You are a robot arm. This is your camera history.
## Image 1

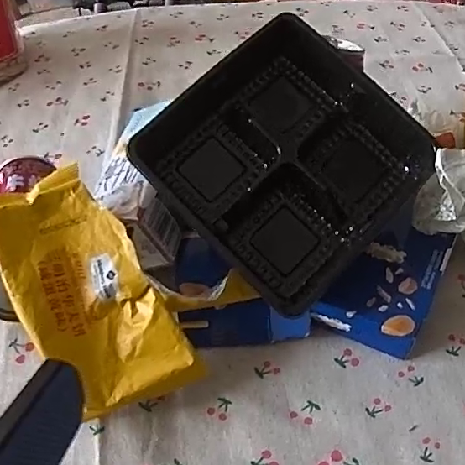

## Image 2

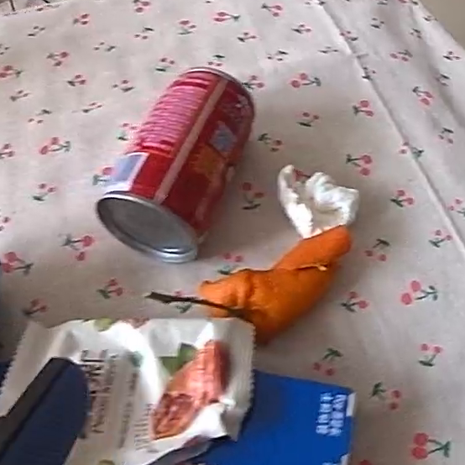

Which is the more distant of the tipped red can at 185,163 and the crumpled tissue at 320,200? crumpled tissue
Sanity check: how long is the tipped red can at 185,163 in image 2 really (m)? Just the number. 0.096
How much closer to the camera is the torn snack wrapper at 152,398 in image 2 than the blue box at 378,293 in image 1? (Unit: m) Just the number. 0.070
